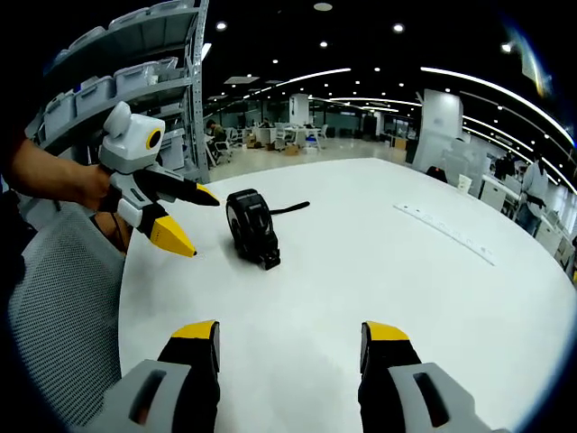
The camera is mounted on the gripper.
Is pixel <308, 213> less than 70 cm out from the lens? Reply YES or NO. YES
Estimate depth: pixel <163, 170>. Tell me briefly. Roughly 21.9 cm from the viewpoint.
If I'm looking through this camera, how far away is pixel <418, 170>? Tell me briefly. About 89.0 cm.
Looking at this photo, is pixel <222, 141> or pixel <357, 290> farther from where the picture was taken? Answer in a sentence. The more distant is pixel <222, 141>.
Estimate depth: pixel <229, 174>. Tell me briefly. About 311.2 cm.
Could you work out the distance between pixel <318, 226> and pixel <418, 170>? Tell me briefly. Around 95.2 cm, point to point.
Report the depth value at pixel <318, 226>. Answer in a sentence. Pixel <318, 226> sits about 33.4 cm away.
